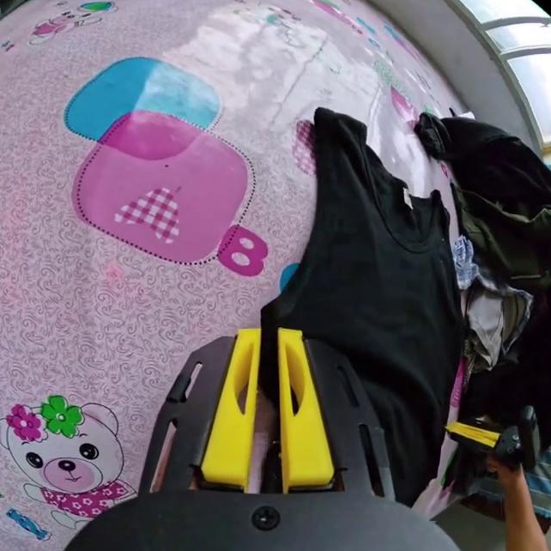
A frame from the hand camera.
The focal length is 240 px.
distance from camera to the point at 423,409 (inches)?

14.2 inches

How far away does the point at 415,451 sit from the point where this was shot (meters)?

0.360 meters

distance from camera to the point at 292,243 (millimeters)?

250 millimeters

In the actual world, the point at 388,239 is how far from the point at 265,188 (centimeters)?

19.2 centimeters

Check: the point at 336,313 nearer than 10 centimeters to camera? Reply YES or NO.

NO

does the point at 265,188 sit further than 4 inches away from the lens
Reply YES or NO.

YES

